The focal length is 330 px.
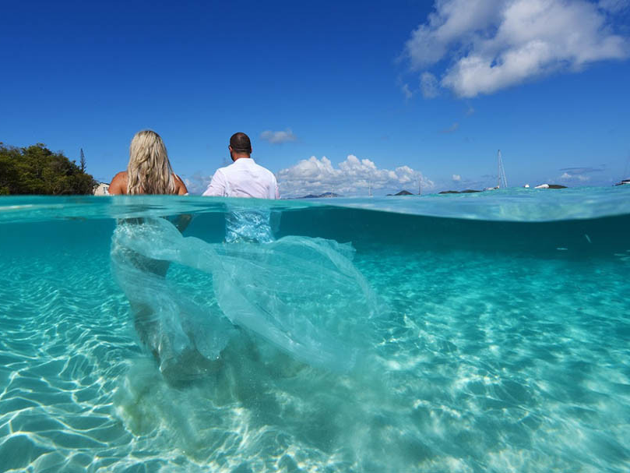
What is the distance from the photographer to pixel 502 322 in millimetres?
6532

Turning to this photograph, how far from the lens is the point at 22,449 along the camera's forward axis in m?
3.25

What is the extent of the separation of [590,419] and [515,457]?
131 cm

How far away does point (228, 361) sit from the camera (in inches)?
171

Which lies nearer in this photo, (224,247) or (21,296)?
(224,247)

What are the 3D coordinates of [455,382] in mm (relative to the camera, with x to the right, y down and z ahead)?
(1876, 1953, 4416)

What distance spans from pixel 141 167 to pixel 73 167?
68894 mm

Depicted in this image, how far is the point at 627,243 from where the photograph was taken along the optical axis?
28.6 meters

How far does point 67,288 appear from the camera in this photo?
33.6 ft

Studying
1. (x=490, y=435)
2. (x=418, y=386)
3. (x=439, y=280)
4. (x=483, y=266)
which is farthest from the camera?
(x=483, y=266)

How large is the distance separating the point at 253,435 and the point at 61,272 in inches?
609

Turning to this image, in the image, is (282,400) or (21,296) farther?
(21,296)

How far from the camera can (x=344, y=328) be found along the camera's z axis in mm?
4991

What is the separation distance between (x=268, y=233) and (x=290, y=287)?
0.95m

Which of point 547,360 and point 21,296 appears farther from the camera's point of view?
point 21,296

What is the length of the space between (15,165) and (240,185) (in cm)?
5307

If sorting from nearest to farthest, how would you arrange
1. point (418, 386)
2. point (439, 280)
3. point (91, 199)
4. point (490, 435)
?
point (490, 435), point (418, 386), point (91, 199), point (439, 280)

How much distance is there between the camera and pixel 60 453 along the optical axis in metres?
3.21

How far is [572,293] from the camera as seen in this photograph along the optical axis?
890cm

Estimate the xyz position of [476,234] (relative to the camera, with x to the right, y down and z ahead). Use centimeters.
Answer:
(1269, -11, 2598)

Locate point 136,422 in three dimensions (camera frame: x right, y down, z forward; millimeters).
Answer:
(-1932, 2016, 3569)

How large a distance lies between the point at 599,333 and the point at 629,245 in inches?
1314

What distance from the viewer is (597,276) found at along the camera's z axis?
11.8 meters
